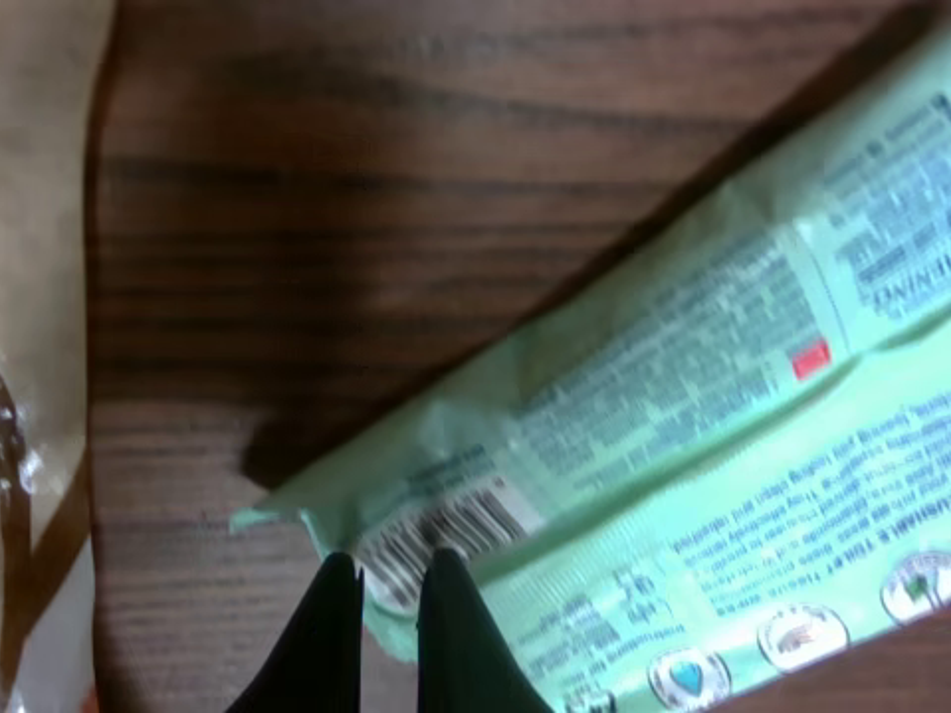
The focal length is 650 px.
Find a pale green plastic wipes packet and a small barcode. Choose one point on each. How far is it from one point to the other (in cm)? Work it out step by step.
Pale green plastic wipes packet: at (708, 464), depth: about 9.3 cm
Small barcode: at (484, 517), depth: about 9.7 cm
Difference across the image: about 3.3 cm
Depth difference = 9.7 - 9.3 = 0.4 cm
Distance = sqrt(difference across the image^2 + depth difference^2) = sqrt(3.3^2 + 0.4^2) = 3.3 cm
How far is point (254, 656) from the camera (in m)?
0.124
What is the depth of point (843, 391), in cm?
8.9
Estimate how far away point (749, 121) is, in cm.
9.7
